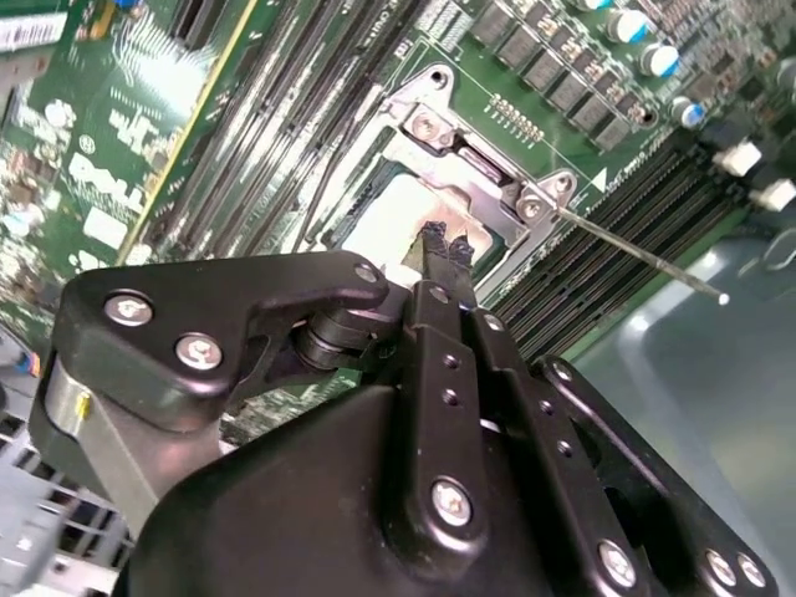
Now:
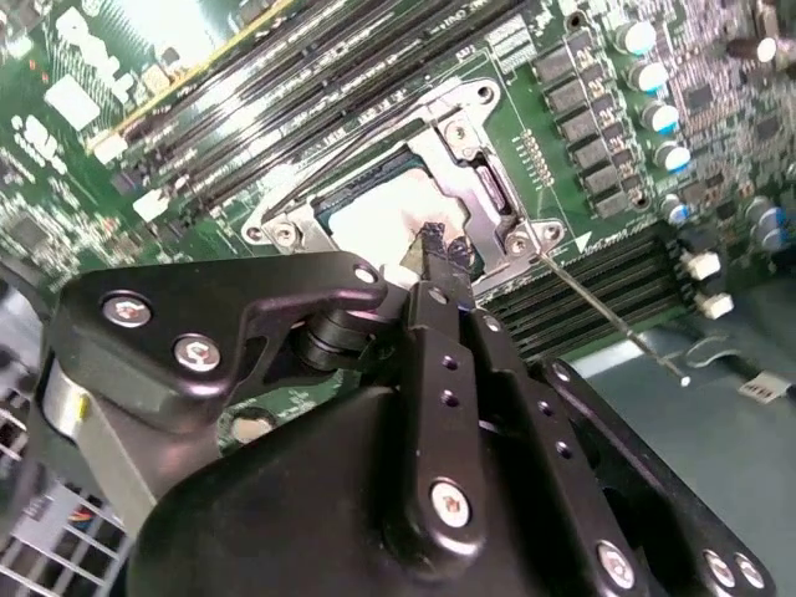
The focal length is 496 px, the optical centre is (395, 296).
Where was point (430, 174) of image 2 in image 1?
[416, 175]
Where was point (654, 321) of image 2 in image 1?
[716, 234]
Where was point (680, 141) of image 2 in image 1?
[664, 39]
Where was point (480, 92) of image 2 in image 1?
[434, 79]
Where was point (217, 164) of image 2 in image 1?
[230, 237]
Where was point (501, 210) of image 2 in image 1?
[500, 182]
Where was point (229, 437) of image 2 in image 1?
hidden
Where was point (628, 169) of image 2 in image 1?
[618, 91]
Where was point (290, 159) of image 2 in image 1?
[290, 207]
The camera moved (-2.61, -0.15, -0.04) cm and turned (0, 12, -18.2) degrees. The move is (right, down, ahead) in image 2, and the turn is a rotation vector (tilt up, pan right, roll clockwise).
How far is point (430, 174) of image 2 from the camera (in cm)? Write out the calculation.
Match in image 1: (416, 175)
Lens distortion: small
Without the rotation = (416, 175) rotated by (0, -12, 18.2) degrees = (350, 171)
Parallax in x = 350 − 430 = -80 px
Pixels from centre = 350 − 395 = -45 px
Depth = (focal length × move right − pixels from centre × move ahead) / parallax = (496 × (-2.61) − (-45) × (-0.04)) / (-80) = (-1294.56 − 1.8) / (-80) = -1296.36 / (-80) = 16.2 cm
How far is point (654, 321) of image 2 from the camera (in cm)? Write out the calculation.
Match in image 1: (716, 234)
Lens distortion: small
Without the rotation = (716, 234) rotated by (0, -12, 18.2) degrees = (589, 318)
Parallax in x = 589 − 654 = -65 px
Pixels from centre = 589 − 395 = 194 px
Depth = (focal length × move right − pixels from centre × move ahead) / parallax = (496 × (-2.61) − 194 × (-0.04)) / (-65) = (-1294.56 − (-7.76)) / (-65) = -1286.8 / (-65) = 19.8 cm
